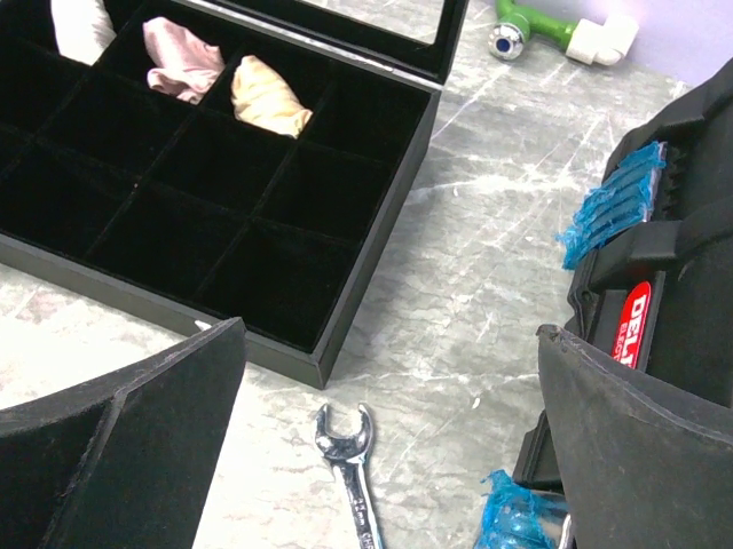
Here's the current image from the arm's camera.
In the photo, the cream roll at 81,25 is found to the left of the gripper.
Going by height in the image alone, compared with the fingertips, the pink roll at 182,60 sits higher.
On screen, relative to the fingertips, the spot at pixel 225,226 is higher.
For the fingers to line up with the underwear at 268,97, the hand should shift 0.112m to the left.
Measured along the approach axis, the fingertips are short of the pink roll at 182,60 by 0.319m.
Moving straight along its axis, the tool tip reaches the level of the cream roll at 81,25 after 0.345m.
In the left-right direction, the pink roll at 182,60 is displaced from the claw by 0.184m to the left.
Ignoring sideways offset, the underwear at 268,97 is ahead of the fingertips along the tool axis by 0.298m.
